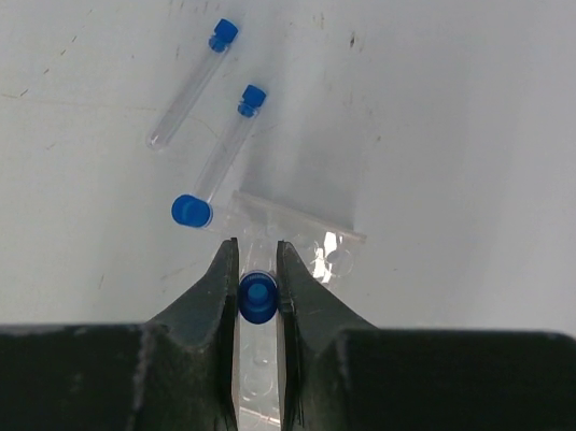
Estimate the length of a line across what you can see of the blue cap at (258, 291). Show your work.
Physical span ≈ 1.6 cm
Edge pixels: (258, 271), (258, 324)
Span in pixels = 324 − 271 = 53 px
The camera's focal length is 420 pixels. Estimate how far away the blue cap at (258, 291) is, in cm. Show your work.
Distance = focal length × physical span ÷ span in pixels = 420 × 1.6 ÷ 53 = 12.7 cm
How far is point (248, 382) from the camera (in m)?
0.254
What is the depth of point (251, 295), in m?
0.130
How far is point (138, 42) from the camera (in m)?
0.255
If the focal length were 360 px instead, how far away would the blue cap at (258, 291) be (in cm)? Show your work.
Distance = focal length × physical span ÷ span in pixels = 360 × 1.6 ÷ 53 = 10.9 cm
